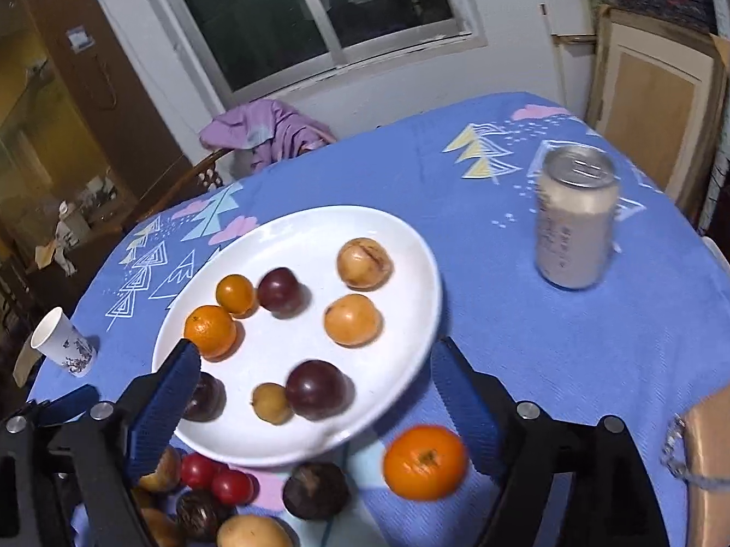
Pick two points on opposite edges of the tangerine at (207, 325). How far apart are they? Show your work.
True size ≈ 4.6 cm
Edge pixels: (193, 310), (229, 350)
Size in the image = √((229 − 193)² + (350 − 310)²) = 54 px
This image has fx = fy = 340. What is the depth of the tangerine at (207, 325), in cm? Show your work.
Distance = focal length × true size / size in the image = 340 × 4.6 / 54 = 29.0 cm
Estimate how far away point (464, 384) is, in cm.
8.5
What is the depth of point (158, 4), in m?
1.011
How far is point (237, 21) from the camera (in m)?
1.162
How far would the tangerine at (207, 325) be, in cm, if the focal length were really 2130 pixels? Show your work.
Distance = focal length × true size / size in the image = 2130 × 4.6 / 54 = 181.4 cm
